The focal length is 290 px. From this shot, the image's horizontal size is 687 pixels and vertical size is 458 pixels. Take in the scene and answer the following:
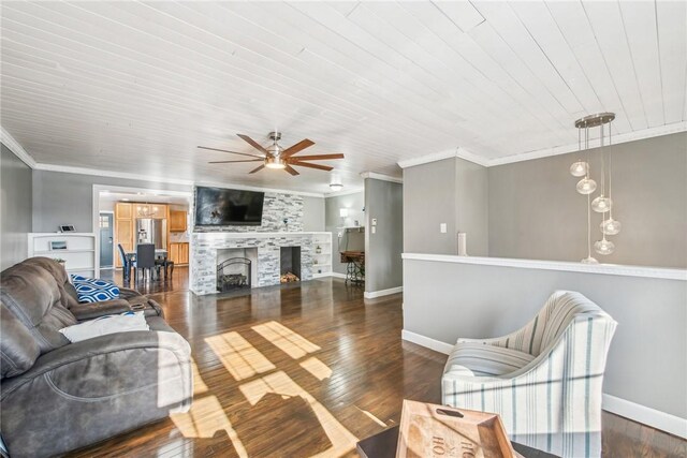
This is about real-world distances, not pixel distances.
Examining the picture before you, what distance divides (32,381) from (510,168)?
525 centimetres

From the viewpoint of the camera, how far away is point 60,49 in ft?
5.76

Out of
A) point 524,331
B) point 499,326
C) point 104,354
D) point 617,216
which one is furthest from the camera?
point 617,216

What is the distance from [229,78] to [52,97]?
1.55 metres

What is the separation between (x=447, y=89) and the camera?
2.27m

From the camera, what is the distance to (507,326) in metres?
2.63

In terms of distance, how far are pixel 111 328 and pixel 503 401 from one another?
2612 millimetres

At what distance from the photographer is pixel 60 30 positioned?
1592mm

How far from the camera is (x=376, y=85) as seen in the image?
7.20 ft

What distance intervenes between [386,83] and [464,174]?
2274 mm

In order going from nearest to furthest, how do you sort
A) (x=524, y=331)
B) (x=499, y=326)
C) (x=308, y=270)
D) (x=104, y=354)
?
1. (x=104, y=354)
2. (x=524, y=331)
3. (x=499, y=326)
4. (x=308, y=270)

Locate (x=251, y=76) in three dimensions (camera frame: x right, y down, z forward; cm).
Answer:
(-66, -109, 206)

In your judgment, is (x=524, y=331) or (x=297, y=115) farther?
(x=297, y=115)

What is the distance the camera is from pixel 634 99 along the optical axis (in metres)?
2.44

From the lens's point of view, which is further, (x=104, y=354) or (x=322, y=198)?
(x=322, y=198)

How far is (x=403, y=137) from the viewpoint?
339 centimetres

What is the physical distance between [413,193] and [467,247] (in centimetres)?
107

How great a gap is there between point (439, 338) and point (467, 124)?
2344mm

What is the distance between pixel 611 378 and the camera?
211 centimetres

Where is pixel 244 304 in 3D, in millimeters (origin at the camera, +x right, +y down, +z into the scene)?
(-1845, 1396, 5355)

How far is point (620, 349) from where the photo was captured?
80.7 inches

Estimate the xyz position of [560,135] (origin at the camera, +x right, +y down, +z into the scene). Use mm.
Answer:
(2519, -1082, 3340)

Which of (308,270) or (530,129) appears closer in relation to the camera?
(530,129)
